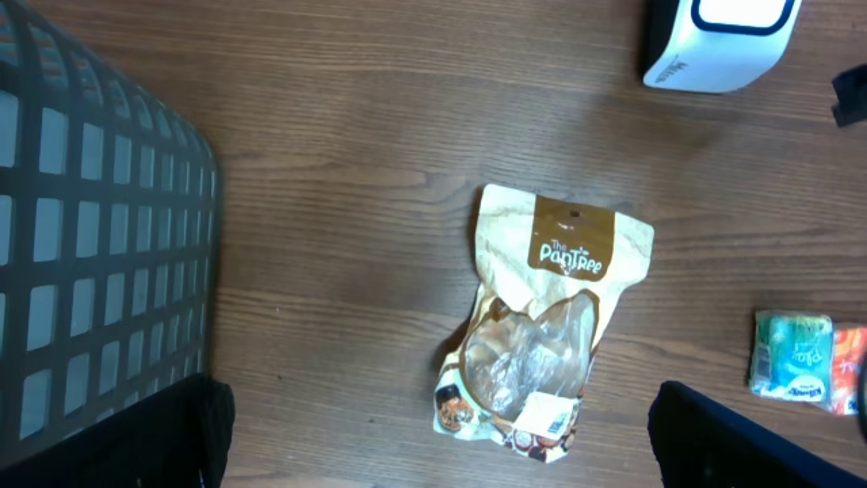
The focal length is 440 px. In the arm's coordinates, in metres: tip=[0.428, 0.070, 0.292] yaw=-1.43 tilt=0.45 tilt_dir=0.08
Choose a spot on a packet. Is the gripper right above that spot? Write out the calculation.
Packet: pixel (561, 251)
Where the gripper would land: (424, 279)
Error right in the image ≈ 0.108 m
Error up in the image ≈ 0.028 m
Image right, in the arm's axes = (cos(yaw), sin(yaw)) = (cos(-1.43), sin(-1.43)) = (0.140, -0.990)
Image up, in the arm's axes = (-sin(yaw), cos(yaw)) = (0.990, 0.140)
Move = error right × image right + error up × image up = 0.108 × (0.140, -0.990) + 0.028 × (0.990, 0.140) = (0.043, -0.103) m
New position = tip + move = (0.428, 0.070) + (0.043, -0.103) = (0.471, -0.033) m
Distance to move = √(0.043² + (-0.103)²) = 0.112 m
Lined up (within 0.02 m)? 0.112 ≥ 0.02, so no
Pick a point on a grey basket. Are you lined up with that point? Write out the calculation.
Grey basket: pixel (110, 178)
Where the gripper would land: (424, 279)
Error right in the image ≈ -0.157 m
Error up in the image ≈ 0.065 m
Image right, in the arm's axes = (cos(yaw), sin(yaw)) = (cos(-1.43), sin(-1.43)) = (0.140, -0.990)
Image up, in the arm's axes = (-sin(yaw), cos(yaw)) = (0.990, 0.140)
Move = error right × image right + error up × image up = -0.157 × (0.140, -0.990) + 0.065 × (0.990, 0.140) = (0.042, 0.165) m
New position = tip + move = (0.428, 0.070) + (0.042, 0.165) = (0.470, 0.235) m
Distance to move = √(0.042² + 0.165²) = 0.170 m
Lined up (within 0.02 m)? 0.170 ≥ 0.02, so no
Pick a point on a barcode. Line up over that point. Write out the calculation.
Barcode: pixel (556, 427)
Where the gripper would land: (424, 279)
Error right in the image ≈ 0.113 m
Error up in the image ≈ -0.122 m
Image right, in the arm's axes = (cos(yaw), sin(yaw)) = (cos(-1.43), sin(-1.43)) = (0.140, -0.990)
Image up, in the arm's axes = (-sin(yaw), cos(yaw)) = (0.990, 0.140)
Move = error right × image right + error up × image up = 0.113 × (0.140, -0.990) + (-0.122) × (0.990, 0.140) = (-0.105, -0.129) m
New position = tip + move = (0.428, 0.070) + (-0.105, -0.129) = (0.323, -0.059) m
Distance to move = √((-0.105)² + (-0.129)²) = 0.166 m
Lined up before the move (within 0.02 m)? 0.166 ≥ 0.02, so no
